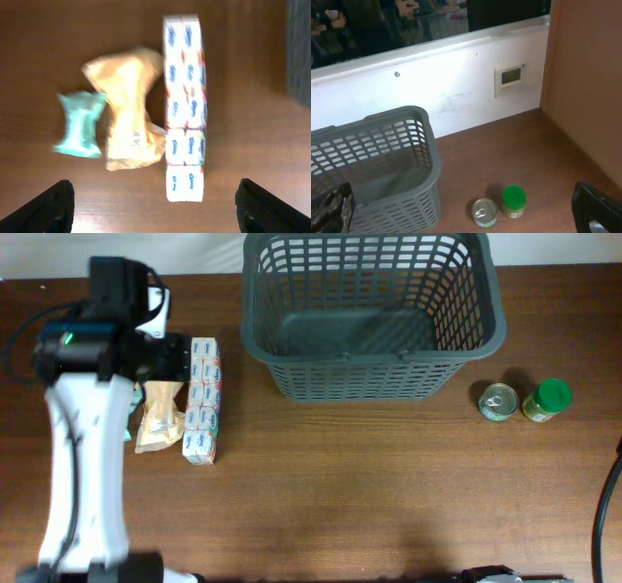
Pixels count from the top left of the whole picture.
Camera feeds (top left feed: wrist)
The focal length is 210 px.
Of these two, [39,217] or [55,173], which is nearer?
[39,217]

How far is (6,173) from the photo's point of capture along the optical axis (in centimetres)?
45.4

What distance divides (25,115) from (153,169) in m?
0.29

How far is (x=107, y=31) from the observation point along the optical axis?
41.8 cm

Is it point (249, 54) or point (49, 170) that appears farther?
point (49, 170)

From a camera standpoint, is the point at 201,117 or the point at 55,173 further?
the point at 55,173

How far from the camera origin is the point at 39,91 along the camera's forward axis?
44.3 cm

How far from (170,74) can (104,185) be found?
0.25 m

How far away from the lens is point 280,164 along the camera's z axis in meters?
0.35

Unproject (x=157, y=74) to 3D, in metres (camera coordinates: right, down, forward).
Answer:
(0.003, -0.074, 0.368)

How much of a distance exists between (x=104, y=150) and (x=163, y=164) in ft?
0.39

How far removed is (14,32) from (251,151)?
0.54 metres

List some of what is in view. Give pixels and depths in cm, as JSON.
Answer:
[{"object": "tan packet", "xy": [129, 110], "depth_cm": 37.5}, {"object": "teal packet", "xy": [82, 123], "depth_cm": 37.7}, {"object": "long white tissue pack", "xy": [183, 107], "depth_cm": 32.1}]

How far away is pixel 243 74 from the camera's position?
1.212ft

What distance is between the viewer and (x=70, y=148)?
0.40 meters

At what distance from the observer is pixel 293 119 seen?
0.35 m

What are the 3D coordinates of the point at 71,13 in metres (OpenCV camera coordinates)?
(-0.170, -0.211, 0.432)

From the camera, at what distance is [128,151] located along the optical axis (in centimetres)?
39.1
